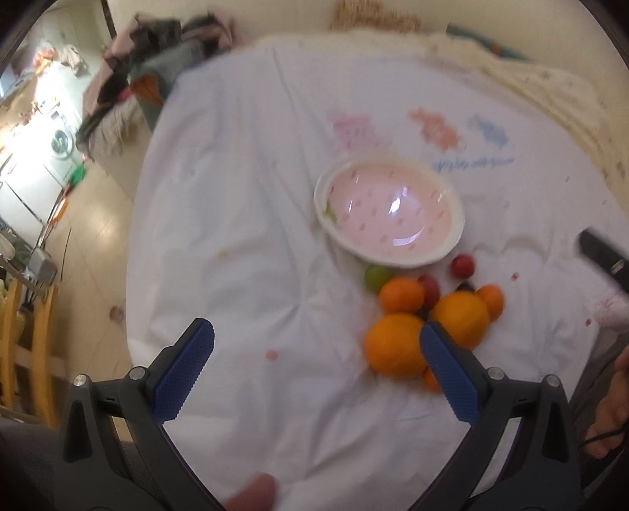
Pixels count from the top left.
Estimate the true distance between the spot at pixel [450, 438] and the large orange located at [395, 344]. 11.9 centimetres
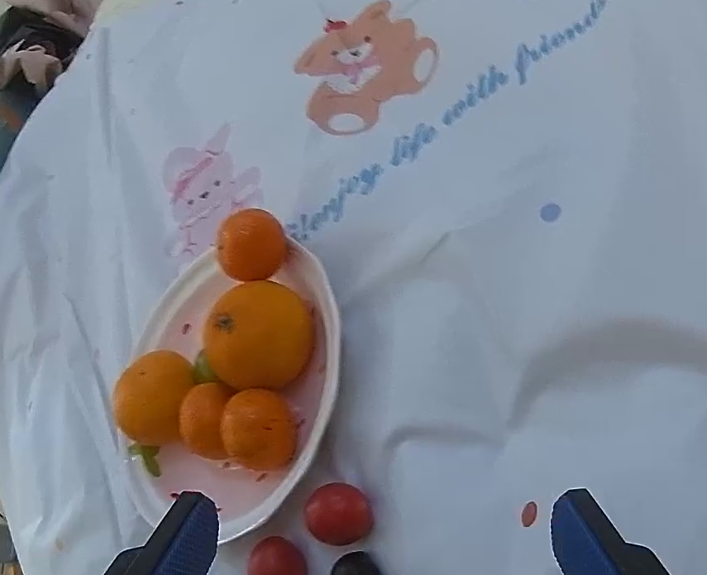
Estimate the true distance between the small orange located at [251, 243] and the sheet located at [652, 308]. 20.8 centimetres
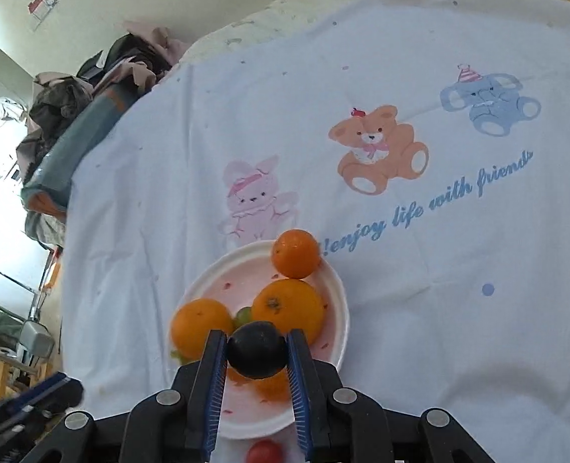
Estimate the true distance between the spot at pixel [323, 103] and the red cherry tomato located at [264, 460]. 44.2 centimetres
